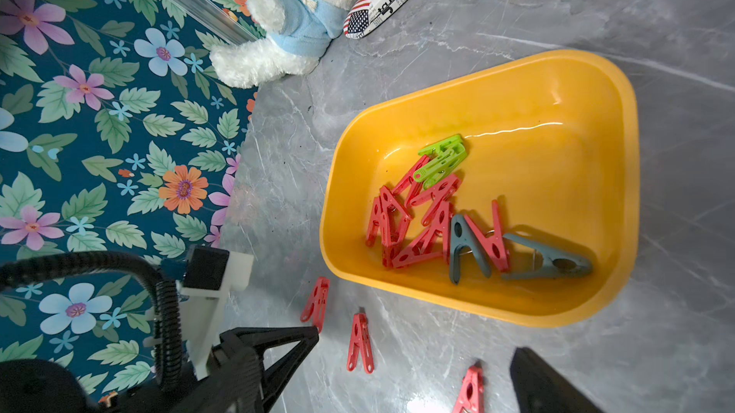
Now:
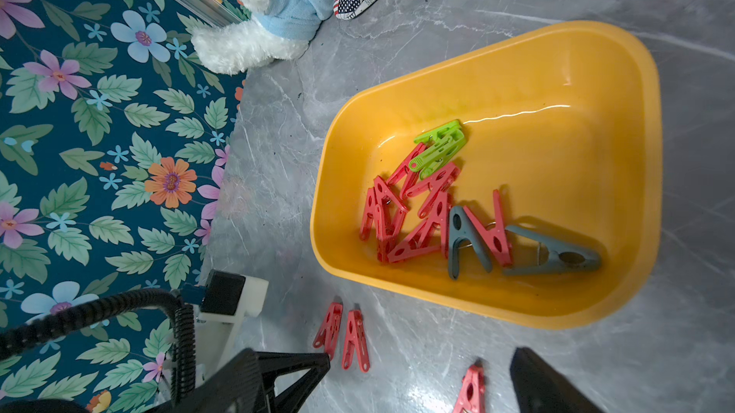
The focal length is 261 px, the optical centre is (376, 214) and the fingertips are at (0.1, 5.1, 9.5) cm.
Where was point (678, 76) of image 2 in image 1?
[662, 97]
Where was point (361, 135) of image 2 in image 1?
[368, 147]
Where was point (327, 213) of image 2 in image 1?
[335, 219]
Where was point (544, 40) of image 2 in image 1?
[536, 66]
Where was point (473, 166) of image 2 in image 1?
[473, 178]
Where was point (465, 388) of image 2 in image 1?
[465, 388]
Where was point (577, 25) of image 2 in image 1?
[565, 53]
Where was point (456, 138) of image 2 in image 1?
[458, 151]
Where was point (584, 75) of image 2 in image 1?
[573, 97]
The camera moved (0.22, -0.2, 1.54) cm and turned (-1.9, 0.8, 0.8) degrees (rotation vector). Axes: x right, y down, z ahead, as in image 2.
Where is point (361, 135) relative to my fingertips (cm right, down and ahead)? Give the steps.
Same point in image 1: (368, 147)
Lens distortion: small
Corrected for the turn = (368, 147) rotated by (1.9, -0.8, -0.8) degrees = (363, 138)
Shift in y = 138 - 135 = 3 px, too small to triangulate
Depth by eye ≈ 28.5 cm
Right of the camera ≈ -1.7 cm
Down from the camera ≈ -8.1 cm
From the fingertips = (right, down, depth) - fingertips = (-1.7, -8.1, 28.5) - (0.1, 5.1, 9.5) = (-1.8, -13.2, 19.0) cm
Is that point where the fingertips would close? no
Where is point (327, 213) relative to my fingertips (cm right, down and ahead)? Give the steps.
Same point in image 1: (335, 219)
Lens distortion: small
Corrected for the turn = (335, 219) rotated by (1.9, -0.8, -0.8) degrees = (331, 211)
Shift in x = 331 - 327 = 4 px, too small to triangulate
Depth by eye ≈ 26.2 cm
Right of the camera = (x - centre x) * depth / focal length = (327 - 376) * 26.2 / 261 = -4.9 cm
Down from the camera = (y - centre y) * depth / focal length = (213 - 214) * 26.2 / 261 = -0.1 cm
From the fingertips = (right, down, depth) - fingertips = (-4.9, -0.1, 26.2) - (0.1, 5.1, 9.5) = (-5.0, -5.2, 16.7) cm
Is that point where the fingertips would close? no
